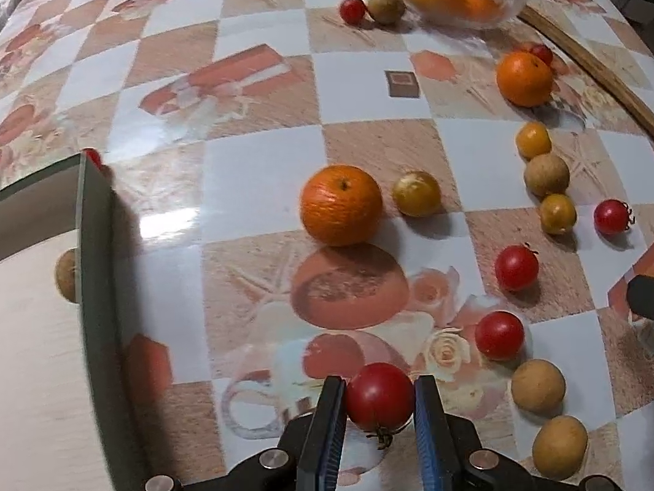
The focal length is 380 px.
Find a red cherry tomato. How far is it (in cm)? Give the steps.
Location: (500, 334)
Edges: (499, 311), (499, 360)
Apparent size = 360 - 311 = 49 px
Real size ≈ 2.1 cm
Distance = focal length · real size / apparent size = 380 · 2.1 / 49 = 16.3 cm
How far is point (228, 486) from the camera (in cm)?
6.8
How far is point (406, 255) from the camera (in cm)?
17.9
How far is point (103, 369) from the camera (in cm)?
12.2
